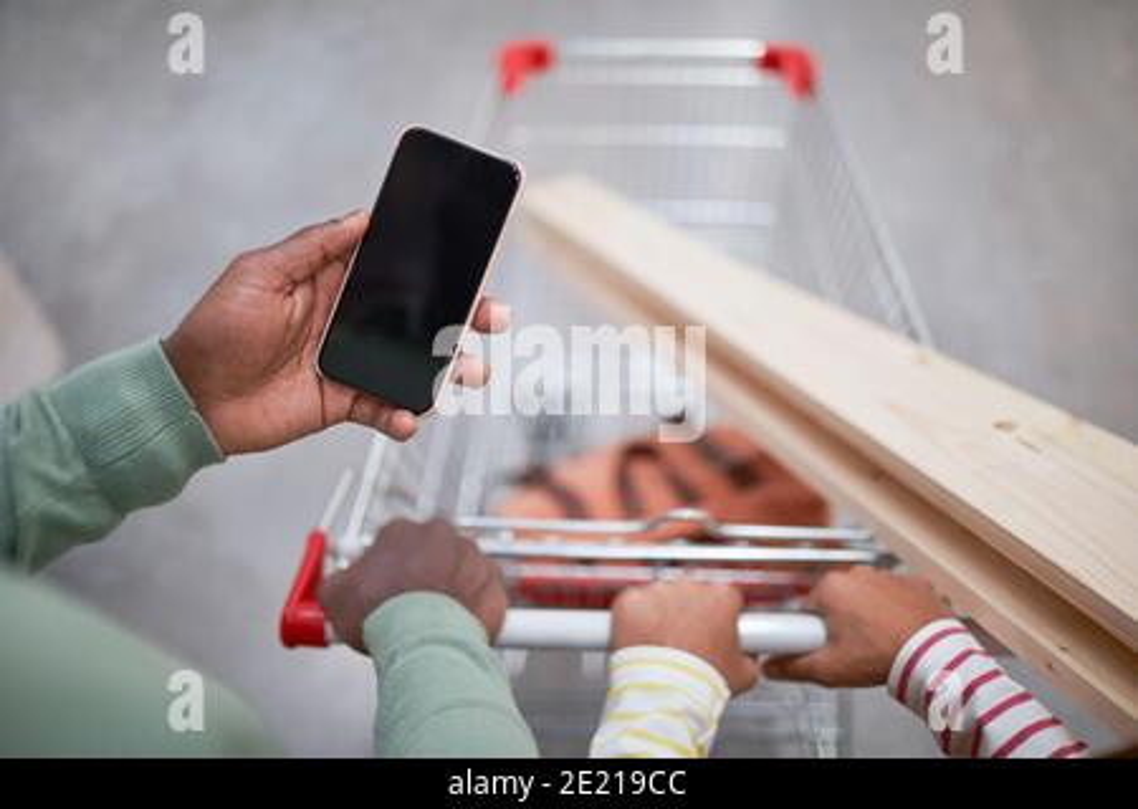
* **the smartphone width estimate:** 7.3 cm
* **the green sweater sleeve at (x=441, y=683) span across:** 10.4 cm
* **gripper opening for the green knit cuff at (x=135, y=425):** 8.6 cm
* **the smartphone longest visible dimension:** 15.0 cm
